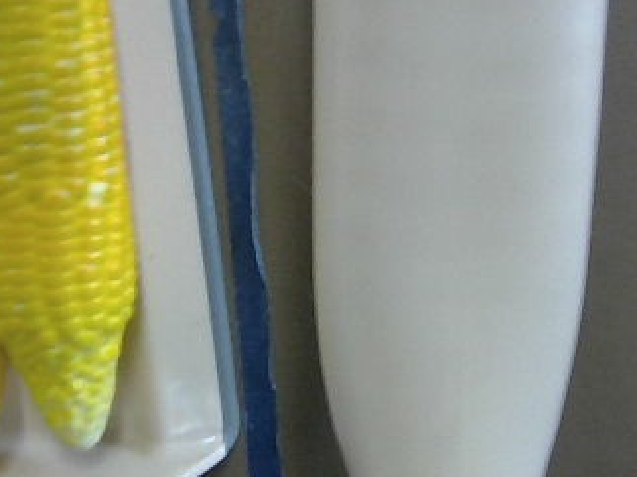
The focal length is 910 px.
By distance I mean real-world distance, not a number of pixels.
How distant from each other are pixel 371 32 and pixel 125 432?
151mm

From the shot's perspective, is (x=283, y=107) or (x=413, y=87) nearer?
(x=413, y=87)

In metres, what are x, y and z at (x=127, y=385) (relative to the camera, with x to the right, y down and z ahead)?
(-0.052, 0.040, 0.251)

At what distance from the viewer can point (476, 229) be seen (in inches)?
5.80

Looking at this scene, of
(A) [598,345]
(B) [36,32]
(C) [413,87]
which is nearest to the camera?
(C) [413,87]

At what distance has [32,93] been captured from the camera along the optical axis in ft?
0.698

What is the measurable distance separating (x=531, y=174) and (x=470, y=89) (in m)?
0.017

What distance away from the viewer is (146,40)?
233mm

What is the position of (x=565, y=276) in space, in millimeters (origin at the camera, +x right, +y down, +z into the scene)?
(42, 7, 153)

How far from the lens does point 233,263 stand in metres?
0.253

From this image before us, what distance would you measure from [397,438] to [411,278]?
0.088ft

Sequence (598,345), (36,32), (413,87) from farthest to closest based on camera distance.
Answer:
1. (598,345)
2. (36,32)
3. (413,87)

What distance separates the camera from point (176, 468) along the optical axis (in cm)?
25.7

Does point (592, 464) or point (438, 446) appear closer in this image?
point (438, 446)

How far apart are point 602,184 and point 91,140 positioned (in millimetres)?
128

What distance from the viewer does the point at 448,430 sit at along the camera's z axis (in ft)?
0.486

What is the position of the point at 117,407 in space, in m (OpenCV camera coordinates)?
(-0.055, 0.046, 0.253)

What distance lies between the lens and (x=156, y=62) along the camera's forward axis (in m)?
0.235

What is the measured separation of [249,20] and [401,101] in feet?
0.353

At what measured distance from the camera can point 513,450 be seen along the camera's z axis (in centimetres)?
15.0

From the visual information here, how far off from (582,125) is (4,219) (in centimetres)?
13.7

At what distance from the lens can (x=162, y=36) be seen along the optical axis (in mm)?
235

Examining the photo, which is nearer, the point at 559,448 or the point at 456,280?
the point at 456,280
